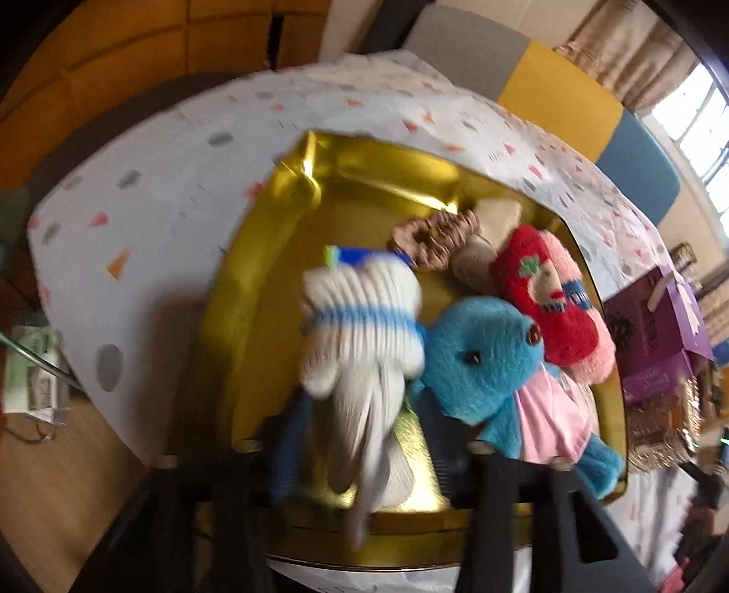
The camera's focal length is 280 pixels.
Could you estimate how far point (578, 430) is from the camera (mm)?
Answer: Roughly 111 millimetres.
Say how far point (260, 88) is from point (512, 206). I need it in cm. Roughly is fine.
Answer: Roughly 48 centimetres.
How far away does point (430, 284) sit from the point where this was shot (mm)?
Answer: Roughly 207 millimetres.
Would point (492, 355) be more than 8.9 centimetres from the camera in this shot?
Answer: Yes.
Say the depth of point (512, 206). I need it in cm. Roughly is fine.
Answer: Roughly 22 centimetres.
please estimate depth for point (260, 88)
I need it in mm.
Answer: Roughly 360 millimetres.
